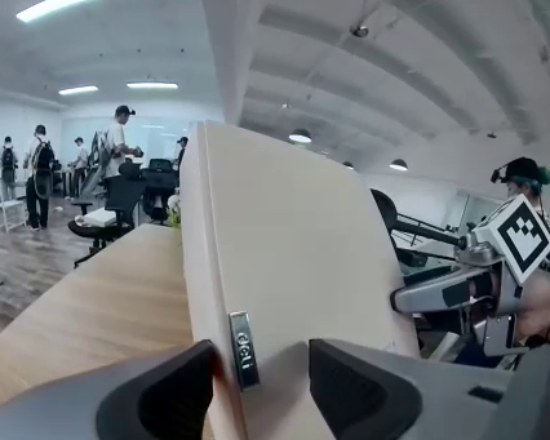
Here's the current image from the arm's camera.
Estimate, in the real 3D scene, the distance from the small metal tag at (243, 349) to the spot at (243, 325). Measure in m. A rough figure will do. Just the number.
0.01

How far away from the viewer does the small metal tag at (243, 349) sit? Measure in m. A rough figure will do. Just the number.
0.08

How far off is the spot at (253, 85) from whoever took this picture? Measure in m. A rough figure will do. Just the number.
4.66

